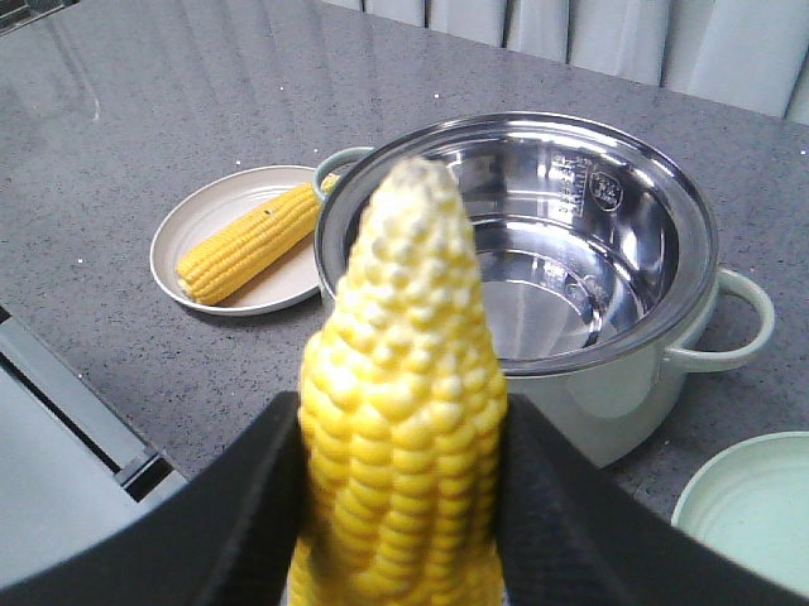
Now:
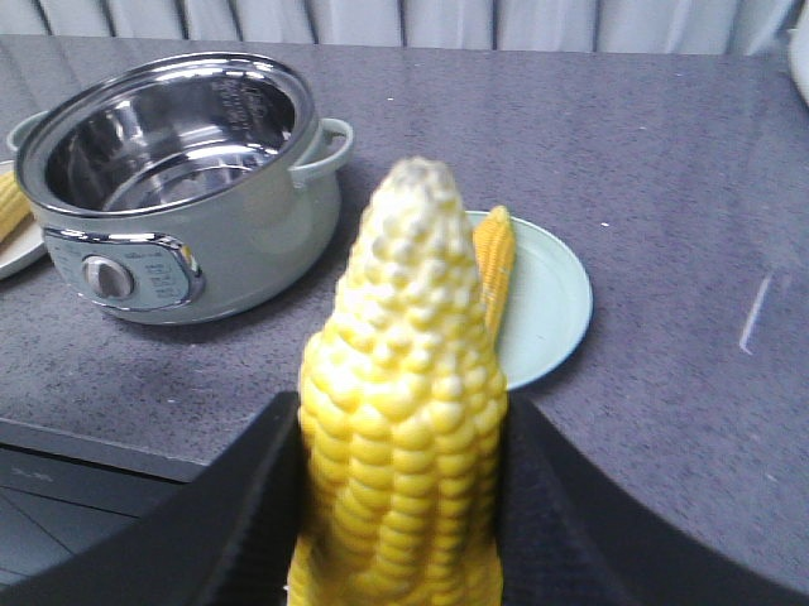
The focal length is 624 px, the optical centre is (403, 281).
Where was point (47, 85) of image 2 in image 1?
[350, 73]
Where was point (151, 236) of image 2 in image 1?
hidden
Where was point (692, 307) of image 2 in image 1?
out of view
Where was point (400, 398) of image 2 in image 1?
moved
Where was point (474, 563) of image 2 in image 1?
moved
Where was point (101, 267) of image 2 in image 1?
hidden
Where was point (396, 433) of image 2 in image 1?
moved
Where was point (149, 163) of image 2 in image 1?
hidden
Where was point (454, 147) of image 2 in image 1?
out of view
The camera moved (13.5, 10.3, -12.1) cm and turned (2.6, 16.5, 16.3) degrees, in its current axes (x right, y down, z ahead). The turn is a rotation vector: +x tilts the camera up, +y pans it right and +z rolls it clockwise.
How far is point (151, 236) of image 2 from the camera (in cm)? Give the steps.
Match in image 1: hidden, so can't triangulate
Depth by eye ≈ 43.5 cm
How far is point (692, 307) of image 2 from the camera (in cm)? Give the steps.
Match in image 1: out of view, so can't triangulate
Depth by eye ≈ 48.9 cm
